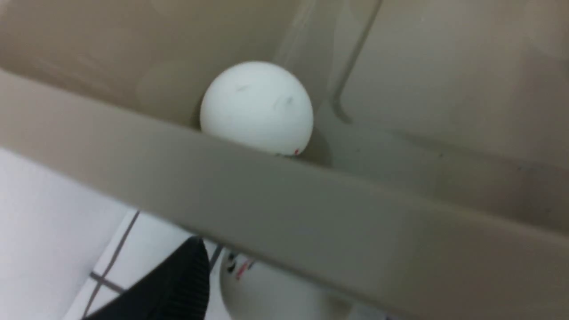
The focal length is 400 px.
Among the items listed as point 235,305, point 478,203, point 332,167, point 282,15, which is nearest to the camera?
point 235,305

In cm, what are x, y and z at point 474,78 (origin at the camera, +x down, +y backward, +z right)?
(-3.2, -14.9, 7.0)

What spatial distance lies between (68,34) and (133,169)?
0.203 ft

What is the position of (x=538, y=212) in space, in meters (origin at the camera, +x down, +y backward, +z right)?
(0.015, -0.124, 0.077)

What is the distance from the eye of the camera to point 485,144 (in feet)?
0.451

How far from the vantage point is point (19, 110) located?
0.077 m

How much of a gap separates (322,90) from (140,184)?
116mm

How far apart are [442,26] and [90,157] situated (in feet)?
0.482

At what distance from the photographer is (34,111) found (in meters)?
0.076

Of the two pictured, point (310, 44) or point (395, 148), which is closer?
point (395, 148)

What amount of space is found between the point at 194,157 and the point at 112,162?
15 millimetres

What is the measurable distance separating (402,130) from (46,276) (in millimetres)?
139

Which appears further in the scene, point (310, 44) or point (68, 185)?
point (310, 44)

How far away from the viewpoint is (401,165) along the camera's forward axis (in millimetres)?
143

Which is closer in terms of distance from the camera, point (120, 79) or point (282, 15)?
point (120, 79)

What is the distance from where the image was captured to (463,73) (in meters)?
0.152

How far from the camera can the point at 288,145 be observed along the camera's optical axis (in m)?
0.129

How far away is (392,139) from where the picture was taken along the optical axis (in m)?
0.148

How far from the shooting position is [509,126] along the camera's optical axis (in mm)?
138

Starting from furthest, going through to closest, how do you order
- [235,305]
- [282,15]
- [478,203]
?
[282,15]
[478,203]
[235,305]

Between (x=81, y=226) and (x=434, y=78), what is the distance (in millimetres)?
145

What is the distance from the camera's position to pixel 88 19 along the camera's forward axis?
0.355 feet

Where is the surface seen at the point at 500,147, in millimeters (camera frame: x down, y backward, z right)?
(-6, -136, 72)
